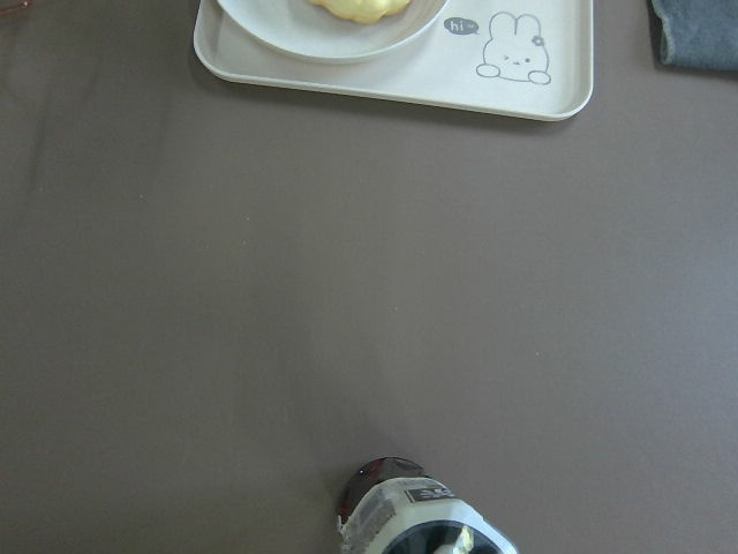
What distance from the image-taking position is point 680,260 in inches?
15.51

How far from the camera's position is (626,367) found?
0.37 meters

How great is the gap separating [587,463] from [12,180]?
1.450 ft

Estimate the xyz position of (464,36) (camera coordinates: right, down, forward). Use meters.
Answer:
(0.075, -0.194, 0.427)

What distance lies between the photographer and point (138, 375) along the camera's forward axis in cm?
35.1

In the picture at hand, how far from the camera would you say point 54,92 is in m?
0.40

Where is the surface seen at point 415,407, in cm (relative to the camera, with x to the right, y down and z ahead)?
(3.1, 8.5, 35.7)

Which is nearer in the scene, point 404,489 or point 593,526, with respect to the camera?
point 404,489

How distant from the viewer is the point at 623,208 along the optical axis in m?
0.40

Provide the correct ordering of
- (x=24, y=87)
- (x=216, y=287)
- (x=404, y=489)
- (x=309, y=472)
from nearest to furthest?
(x=404, y=489) < (x=309, y=472) < (x=216, y=287) < (x=24, y=87)

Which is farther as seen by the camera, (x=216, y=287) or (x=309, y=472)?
(x=216, y=287)

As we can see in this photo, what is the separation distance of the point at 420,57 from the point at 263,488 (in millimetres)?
334

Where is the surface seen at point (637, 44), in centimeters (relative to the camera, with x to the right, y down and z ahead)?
(21.9, -19.3, 43.8)

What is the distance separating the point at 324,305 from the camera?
1.215 feet

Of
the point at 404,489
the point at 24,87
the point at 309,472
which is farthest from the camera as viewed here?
the point at 24,87

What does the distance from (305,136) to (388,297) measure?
0.446 feet

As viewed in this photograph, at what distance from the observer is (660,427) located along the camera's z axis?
364 mm

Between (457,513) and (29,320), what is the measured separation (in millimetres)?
311

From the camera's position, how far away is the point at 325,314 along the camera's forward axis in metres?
0.37

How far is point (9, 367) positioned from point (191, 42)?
26.8cm

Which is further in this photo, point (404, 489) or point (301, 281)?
point (301, 281)

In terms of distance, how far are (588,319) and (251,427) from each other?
243 millimetres

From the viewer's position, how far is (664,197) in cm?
40.5
